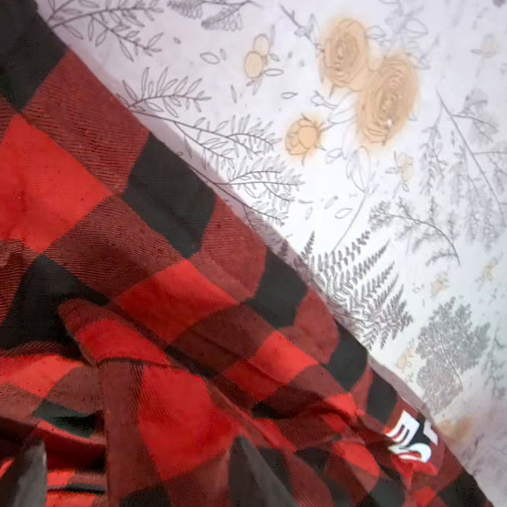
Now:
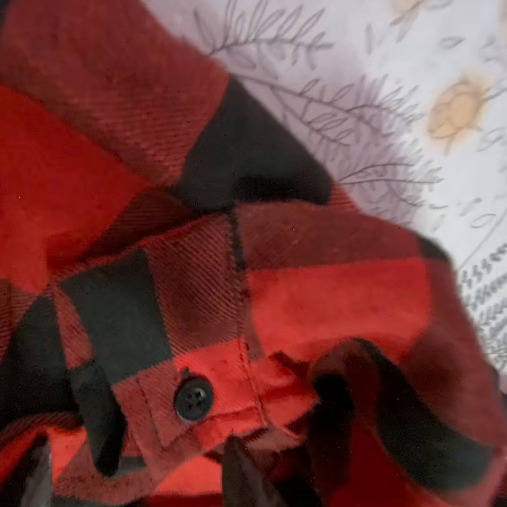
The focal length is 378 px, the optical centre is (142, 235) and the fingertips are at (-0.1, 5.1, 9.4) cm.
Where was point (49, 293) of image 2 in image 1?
[47, 253]
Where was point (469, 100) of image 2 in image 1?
[311, 130]
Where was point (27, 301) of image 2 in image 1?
[33, 257]
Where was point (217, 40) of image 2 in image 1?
[138, 96]
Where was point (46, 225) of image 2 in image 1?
[48, 206]
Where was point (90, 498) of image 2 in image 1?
[69, 406]
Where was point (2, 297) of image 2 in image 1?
[18, 252]
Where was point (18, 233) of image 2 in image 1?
[31, 208]
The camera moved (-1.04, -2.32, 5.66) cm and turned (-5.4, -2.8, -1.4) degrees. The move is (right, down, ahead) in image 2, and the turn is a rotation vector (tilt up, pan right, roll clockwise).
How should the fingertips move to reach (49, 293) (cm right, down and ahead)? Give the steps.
In image 1: (47, 253)
Lens distortion: small
Without the rotation = (47, 253) rotated by (5.4, 2.8, 1.4) degrees = (66, 215)
Disparity in y = 215 - 293 = -78 px
Pixels from centre = 215 - 235 = -20 px
Depth = (focal length * move down - pixels from centre * move ahead) / disparity = (378 * (-2.32) - (-20) * 5.66) / (-78) = (-876.96 - (-113.2)) / (-78) = -763.76 / (-78) = 9.8 cm
Right of the camera = (x - centre x) * depth / focal length = (49 - 142) * 9.8 / 378 = -2.4 cm
Down from the camera = (y - centre y) * depth / focal length = (293 - 235) * 9.8 / 378 = 1.5 cm
Offset = (right, down, depth) - fingertips = (-2.4, 1.5, 9.8) - (-0.1, 5.1, 9.4) = (-2.3, -3.6, 0.4) cm
Would the fingertips close on that exact spot? no
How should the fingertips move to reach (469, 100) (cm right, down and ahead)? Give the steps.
In image 1: (311, 130)
Lens distortion: small
Without the rotation = (311, 130) rotated by (5.4, 2.8, 1.4) degrees = (343, 92)
Disparity in x = 343 - 469 = -126 px
Pixels from centre = 343 - 142 = 201 px
Depth = (focal length * move right - pixels from centre * move ahead) / disparity = (378 * (-1.04) - 201 * 5.66) / (-126) = (-393.12 - 1137.66) / (-126) = -1530.78 / (-126) = 12.1 cm
Right of the camera ~ 10.5 cm
Down from the camera ~ -4.1 cm
Offset = (right, down, depth) - fingertips = (10.5, -4.1, 12.1) - (-0.1, 5.1, 9.4) = (10.6, -9.2, 2.7) cm
Would the fingertips close on that exact spot? no
